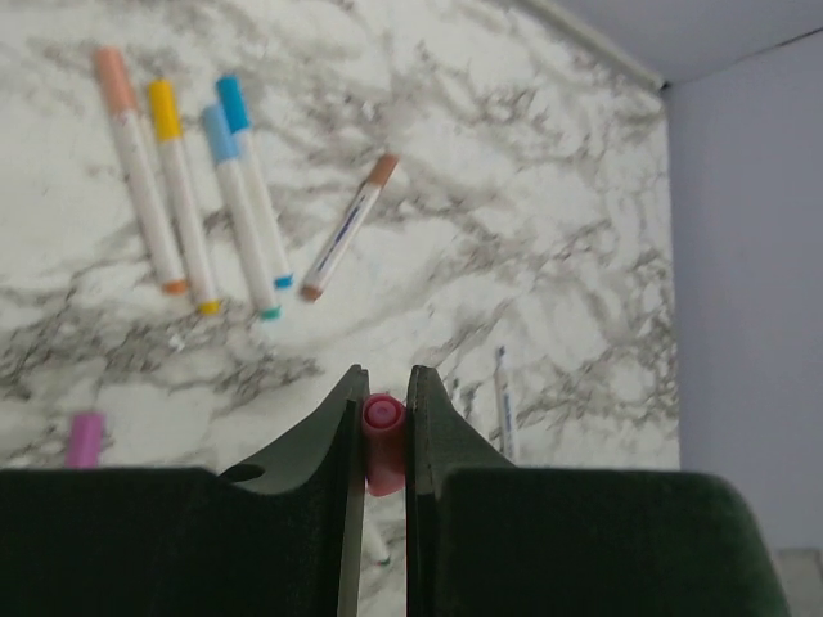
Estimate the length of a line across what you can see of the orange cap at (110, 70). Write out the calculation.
True size: about 3.0 cm
Edge pixels: (103, 47), (124, 109)
Size in pixels = sqrt((124 - 103)^2 + (109 - 47)^2) = 65 px
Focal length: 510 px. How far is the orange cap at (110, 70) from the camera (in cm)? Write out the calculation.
Distance = focal length * true size / size in pixels = 510 * 3.0 / 65 = 23.5 cm
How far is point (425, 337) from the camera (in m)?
0.38
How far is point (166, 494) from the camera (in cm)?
3.2
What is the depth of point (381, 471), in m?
0.12
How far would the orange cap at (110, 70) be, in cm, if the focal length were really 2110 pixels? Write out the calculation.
Distance = focal length * true size / size in pixels = 2110 * 3.0 / 65 = 97.4 cm
